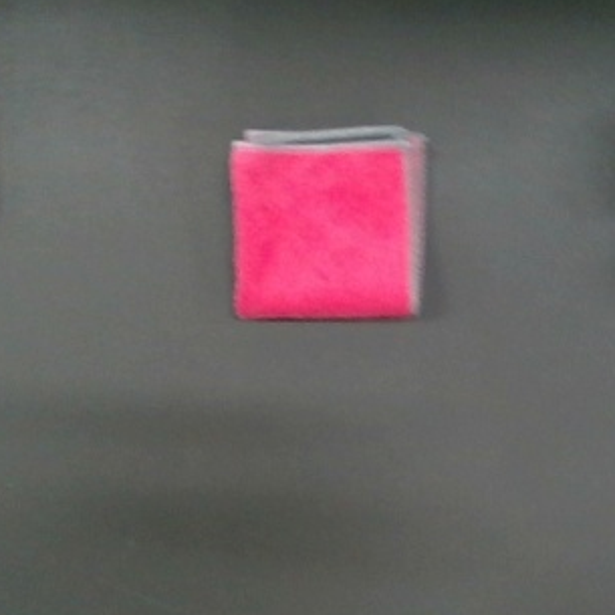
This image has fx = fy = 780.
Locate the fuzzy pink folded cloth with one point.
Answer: [323, 228]
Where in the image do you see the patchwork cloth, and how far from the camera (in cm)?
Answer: No patchwork cloth in this image
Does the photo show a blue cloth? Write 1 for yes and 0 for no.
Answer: 0
